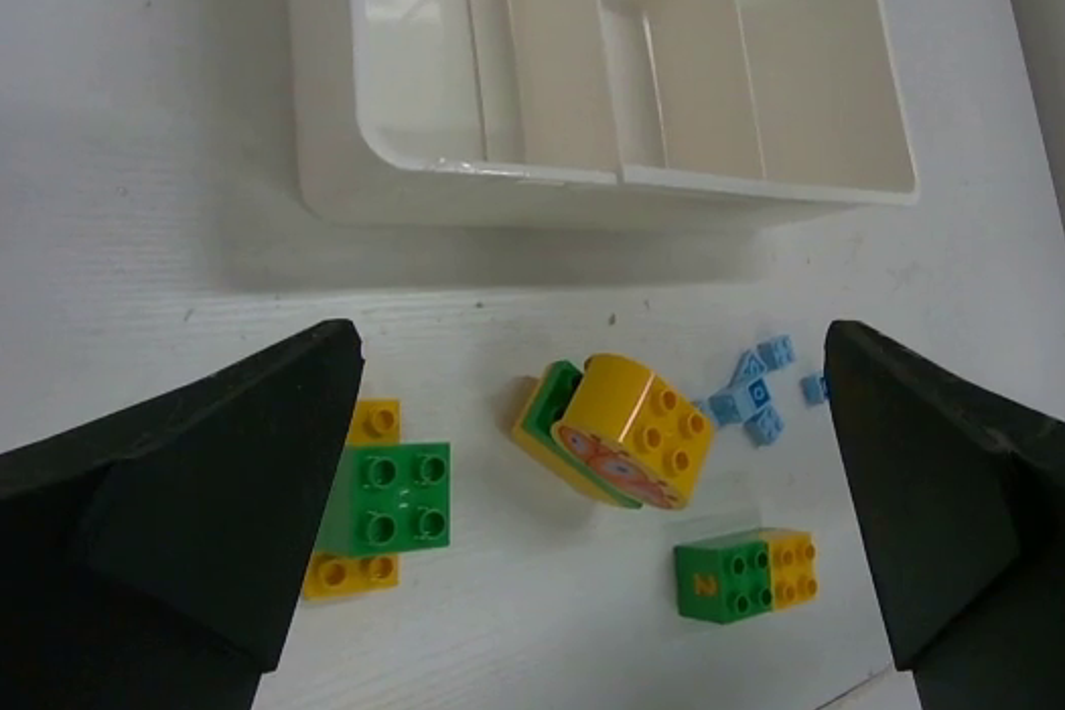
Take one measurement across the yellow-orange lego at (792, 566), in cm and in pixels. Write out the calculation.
Real span ≈ 3.5 cm
Edge pixels: (785, 529), (799, 603)
Span in the image = √((799 − 785)² + (603 − 529)²) = 75 px
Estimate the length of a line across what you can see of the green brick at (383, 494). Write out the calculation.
Real span ≈ 3.0 cm
Edge pixels: (383, 447), (383, 552)
Span in the image = 552 − 447 = 105 px
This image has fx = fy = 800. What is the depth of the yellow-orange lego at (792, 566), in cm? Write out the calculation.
Depth = focal length × real span / span in the image = 800 × 3.5 / 75 = 37.3 cm
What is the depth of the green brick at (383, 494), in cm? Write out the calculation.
Depth = focal length × real span / span in the image = 800 × 3.0 / 105 = 22.9 cm
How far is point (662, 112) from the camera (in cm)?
41.7
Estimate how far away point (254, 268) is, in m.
0.28
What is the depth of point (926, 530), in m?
0.10
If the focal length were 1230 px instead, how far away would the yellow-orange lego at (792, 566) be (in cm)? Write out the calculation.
Depth = focal length × real span / span in the image = 1230 × 3.5 / 75 = 57.4 cm
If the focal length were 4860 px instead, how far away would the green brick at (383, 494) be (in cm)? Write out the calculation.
Depth = focal length × real span / span in the image = 4860 × 3.0 / 105 = 138.9 cm
